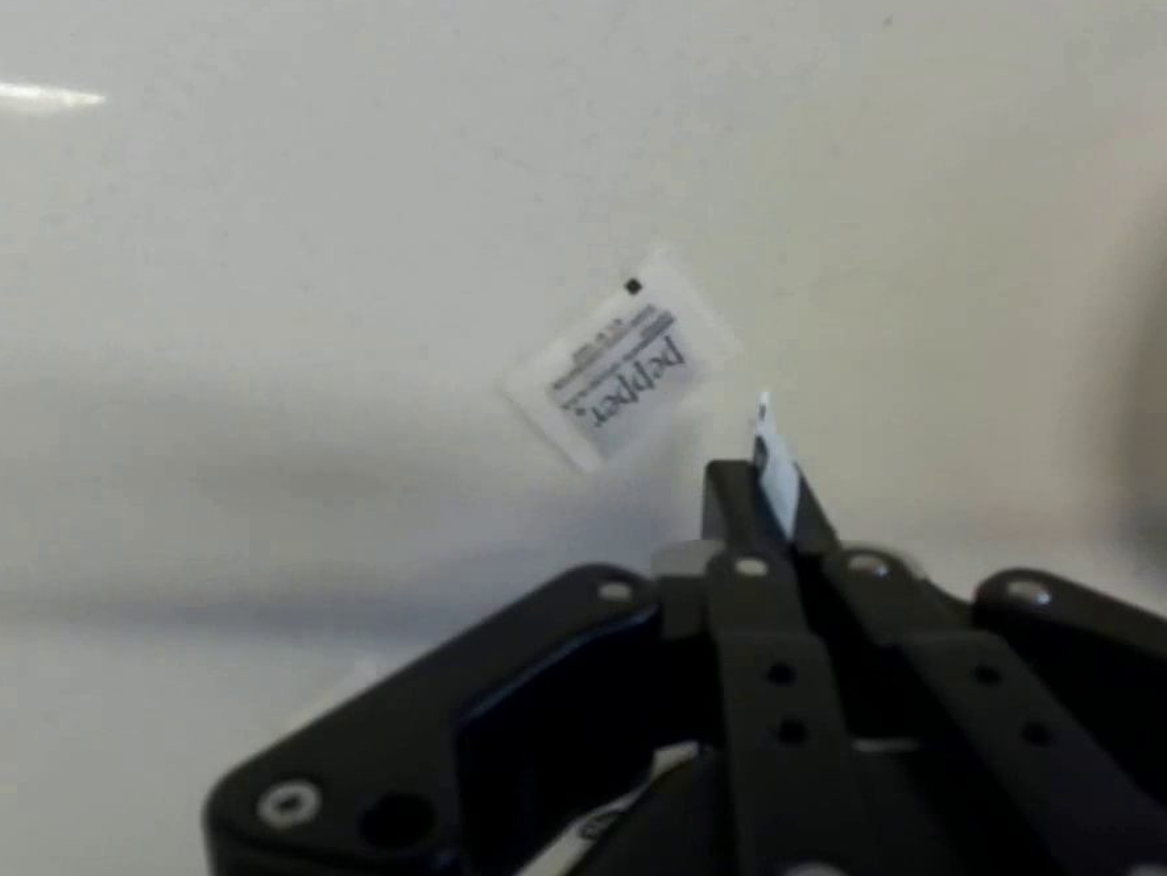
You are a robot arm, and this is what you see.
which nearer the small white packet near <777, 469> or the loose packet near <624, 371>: The small white packet.
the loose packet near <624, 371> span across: 3 cm.
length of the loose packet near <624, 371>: 4 cm.
